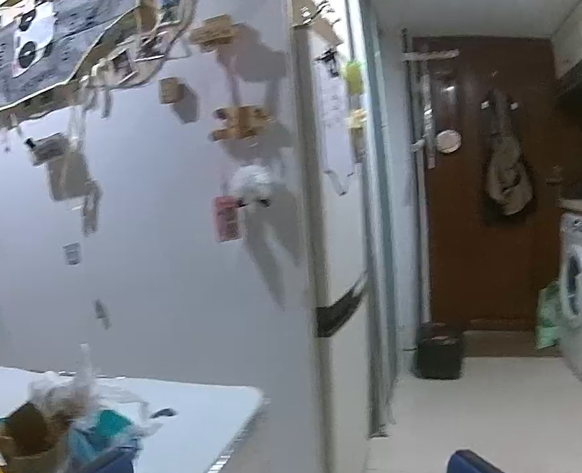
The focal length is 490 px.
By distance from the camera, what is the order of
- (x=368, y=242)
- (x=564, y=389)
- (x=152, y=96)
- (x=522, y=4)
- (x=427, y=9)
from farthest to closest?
1. (x=427, y=9)
2. (x=522, y=4)
3. (x=564, y=389)
4. (x=368, y=242)
5. (x=152, y=96)

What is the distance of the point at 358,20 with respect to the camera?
1.74 m

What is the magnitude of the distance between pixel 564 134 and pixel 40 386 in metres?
3.19

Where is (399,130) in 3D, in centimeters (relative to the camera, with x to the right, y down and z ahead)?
(63.5, -64.6, 281.5)

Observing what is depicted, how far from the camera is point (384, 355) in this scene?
1854mm

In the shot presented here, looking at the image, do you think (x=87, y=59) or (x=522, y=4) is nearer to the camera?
(x=87, y=59)

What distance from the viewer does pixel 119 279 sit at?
1.24 meters

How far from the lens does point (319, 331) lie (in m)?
1.12

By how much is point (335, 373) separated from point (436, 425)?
3.233 ft

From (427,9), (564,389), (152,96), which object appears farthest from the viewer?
(427,9)

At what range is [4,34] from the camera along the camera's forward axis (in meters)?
1.29

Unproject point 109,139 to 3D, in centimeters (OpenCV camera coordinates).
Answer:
(-47.5, -27.1, 121.1)

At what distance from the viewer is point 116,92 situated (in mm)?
1191

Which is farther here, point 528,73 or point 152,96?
point 528,73

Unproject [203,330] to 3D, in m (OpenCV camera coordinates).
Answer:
(-0.220, 0.230, 1.181)

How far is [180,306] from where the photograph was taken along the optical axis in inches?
46.97

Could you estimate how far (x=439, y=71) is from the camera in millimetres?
2966

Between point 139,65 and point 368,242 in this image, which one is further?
point 368,242

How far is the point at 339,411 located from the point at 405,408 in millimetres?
1005

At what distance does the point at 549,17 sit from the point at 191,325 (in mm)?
2634

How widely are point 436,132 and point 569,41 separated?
1059mm

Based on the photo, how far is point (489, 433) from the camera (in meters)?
1.76

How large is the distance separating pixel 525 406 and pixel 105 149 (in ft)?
6.61
